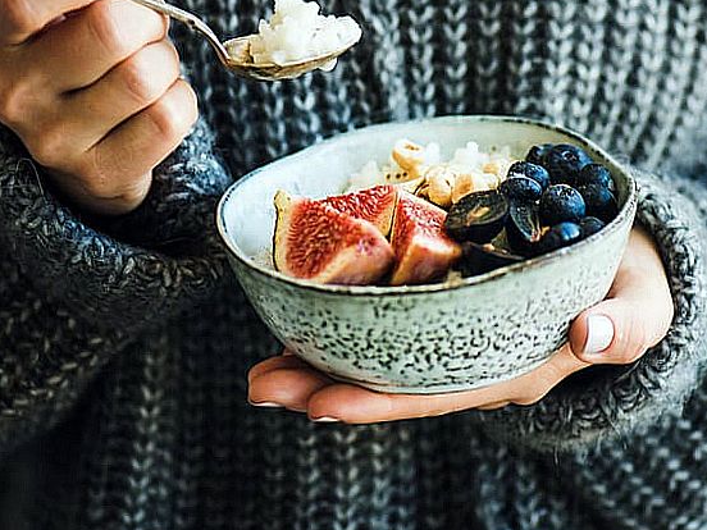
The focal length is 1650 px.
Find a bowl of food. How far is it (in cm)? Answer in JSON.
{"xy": [428, 246], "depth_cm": 56.8}
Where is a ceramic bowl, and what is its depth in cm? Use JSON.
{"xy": [420, 315], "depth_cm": 55.2}
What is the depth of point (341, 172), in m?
0.657
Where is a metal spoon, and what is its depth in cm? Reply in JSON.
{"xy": [195, 23], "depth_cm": 59.0}
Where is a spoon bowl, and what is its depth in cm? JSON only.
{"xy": [276, 69], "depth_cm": 60.7}
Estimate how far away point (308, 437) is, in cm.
74.7
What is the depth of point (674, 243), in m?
0.663
